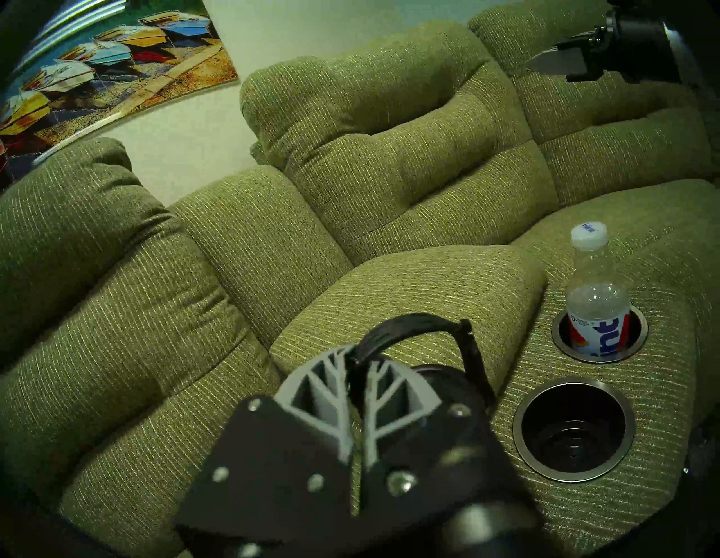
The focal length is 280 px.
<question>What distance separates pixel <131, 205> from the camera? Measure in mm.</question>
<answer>384 mm</answer>
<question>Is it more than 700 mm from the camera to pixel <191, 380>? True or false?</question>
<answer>false</answer>
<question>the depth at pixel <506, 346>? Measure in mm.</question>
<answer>276 mm</answer>
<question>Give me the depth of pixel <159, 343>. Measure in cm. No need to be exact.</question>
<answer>36 cm</answer>
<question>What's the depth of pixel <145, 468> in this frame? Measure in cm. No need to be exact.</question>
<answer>30 cm</answer>
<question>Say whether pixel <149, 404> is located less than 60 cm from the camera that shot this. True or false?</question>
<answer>true</answer>
